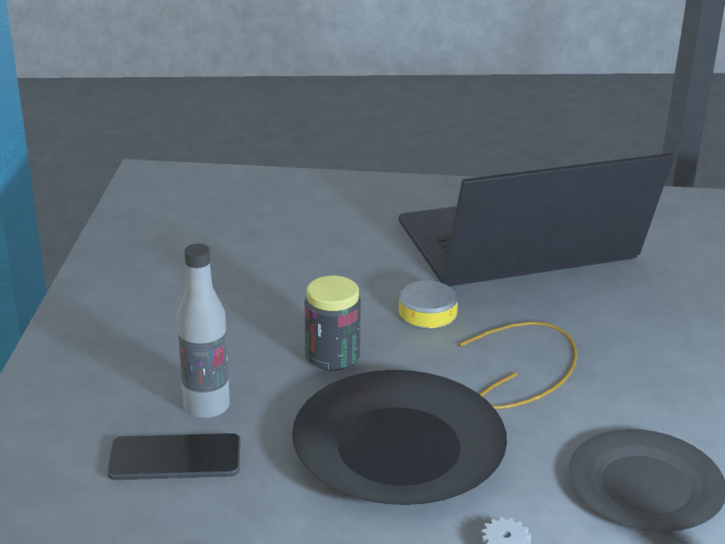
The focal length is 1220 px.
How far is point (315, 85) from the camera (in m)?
4.845
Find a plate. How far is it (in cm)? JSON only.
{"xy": [647, 480], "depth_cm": 147.0}
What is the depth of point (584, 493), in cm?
143.4
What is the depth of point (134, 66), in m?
4.869
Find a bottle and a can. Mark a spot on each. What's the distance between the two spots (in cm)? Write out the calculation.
Bottle: at (202, 339), depth ≈ 150.6 cm
Can: at (428, 305), depth ≈ 174.0 cm
Gap across the image ≈ 29.3 cm
Depth gap = 174.0 - 150.6 = 23.4 cm
Distance = √(gap across the image² + depth gap²) = √(29.3² + 23.4²) = 37.5 cm
